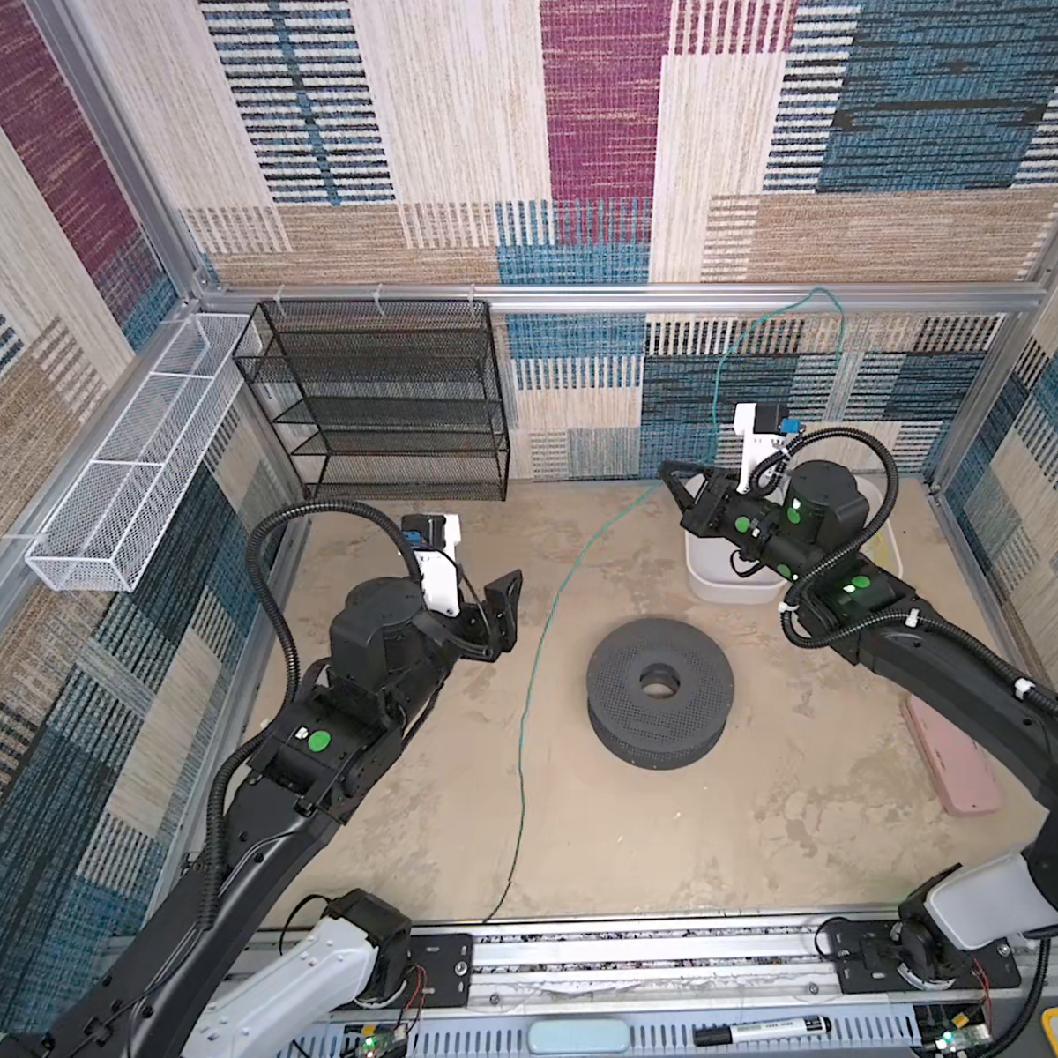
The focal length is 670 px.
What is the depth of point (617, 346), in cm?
107.5
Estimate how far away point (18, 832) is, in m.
0.652
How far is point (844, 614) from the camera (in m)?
0.582
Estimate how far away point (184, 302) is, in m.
0.934
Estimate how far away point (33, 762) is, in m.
0.671
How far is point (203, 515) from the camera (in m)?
0.977
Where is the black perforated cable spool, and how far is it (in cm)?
(681, 729), 86.1 cm
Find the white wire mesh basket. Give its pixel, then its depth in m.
(89, 542), 0.702 m
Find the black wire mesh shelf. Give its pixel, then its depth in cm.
(365, 400), 112.7 cm
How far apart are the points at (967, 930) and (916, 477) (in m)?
0.863
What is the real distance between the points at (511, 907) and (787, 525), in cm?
55.5
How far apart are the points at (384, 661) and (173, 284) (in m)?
0.748
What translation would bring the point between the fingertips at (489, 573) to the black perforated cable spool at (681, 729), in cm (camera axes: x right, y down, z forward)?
22.2, 20.7, 16.2
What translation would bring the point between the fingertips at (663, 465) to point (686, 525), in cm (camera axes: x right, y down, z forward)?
1.6, 6.8, -6.9
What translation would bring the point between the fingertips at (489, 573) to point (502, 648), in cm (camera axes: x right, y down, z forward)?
2.3, 6.8, -7.3
